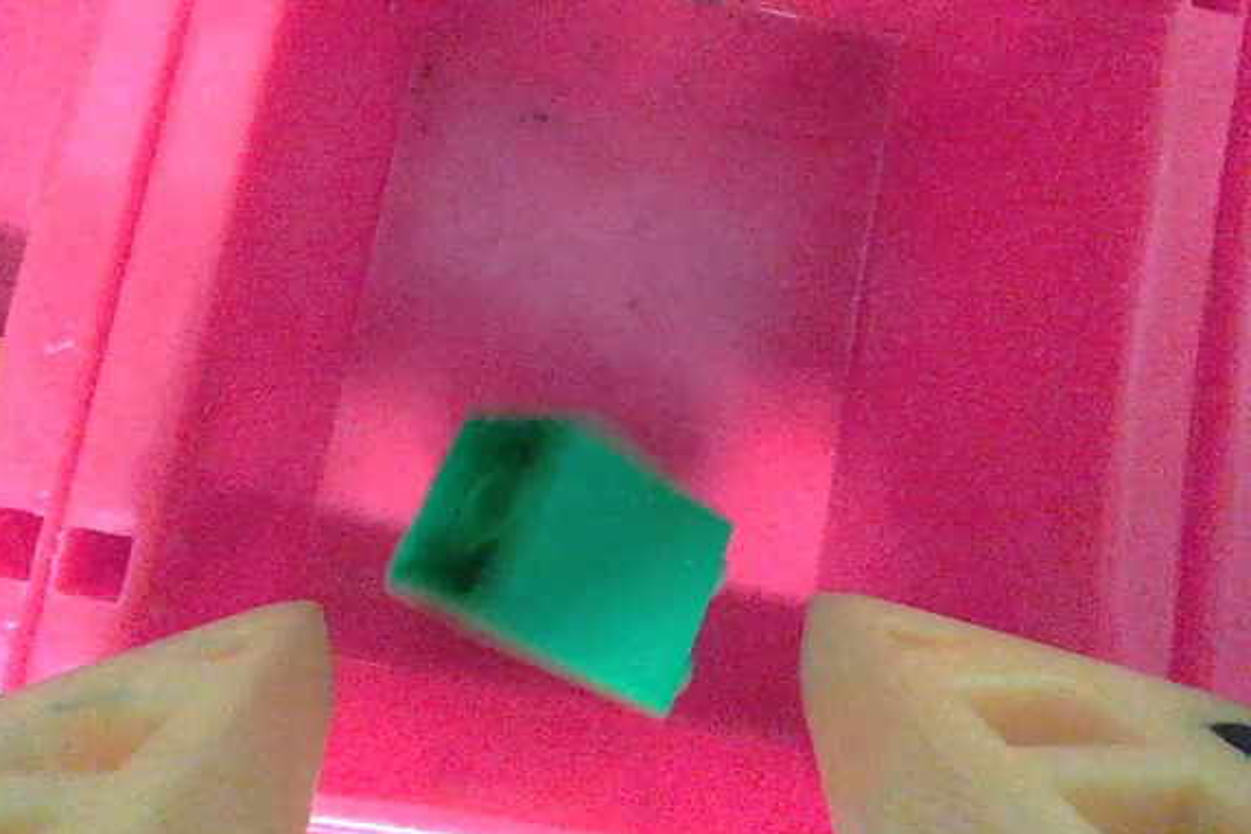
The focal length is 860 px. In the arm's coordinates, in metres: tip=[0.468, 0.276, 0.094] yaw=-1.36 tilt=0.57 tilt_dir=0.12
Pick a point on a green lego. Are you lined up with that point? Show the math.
Green lego: pixel (582, 583)
Going straight down, the gripper lands at: (557, 599)
Offset right in the image ≈ 0.004 m
Offset up in the image ≈ 0.002 m
Image right, in the arm's axes = (cos(yaw), sin(yaw)) = (cos(-1.36), sin(-1.36)) = (0.209, -0.978)
Image up, in the arm's axes = (-sin(yaw), cos(yaw)) = (0.978, 0.209)
Move = offset right × image right + offset up × image up = 0.004 × (0.209, -0.978) + 0.002 × (0.978, 0.209) = (0.003, -0.003) m
New position = tip + move = (0.468, 0.276) + (0.003, -0.003) = (0.471, 0.273) m
Length of the move = √(0.003² + (-0.003)²) = 0.004 m
Lined up (within 0.02 m)? 0.004 < 0.02, so yes
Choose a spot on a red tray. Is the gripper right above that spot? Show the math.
Red tray: pixel (786, 134)
Going straight down, the gripper lands at: (557, 599)
Offset right in the image ≈ 0.050 m
Offset up in the image ≈ 0.081 m
Image right, in the arm's axes = (cos(yaw), sin(yaw)) = (cos(-1.36), sin(-1.36)) = (0.209, -0.978)
Image up, in the arm's axes = (-sin(yaw), cos(yaw)) = (0.978, 0.209)
Move = offset right × image right + offset up × image up = 0.050 × (0.209, -0.978) + 0.081 × (0.978, 0.209) = (0.090, -0.032) m
New position = tip + move = (0.468, 0.276) + (0.090, -0.032) = (0.558, 0.244) m
Length of the move = √(0.090² + (-0.032)²) = 0.096 m
Lined up (within 0.02 m)? 0.096 ≥ 0.02, so no
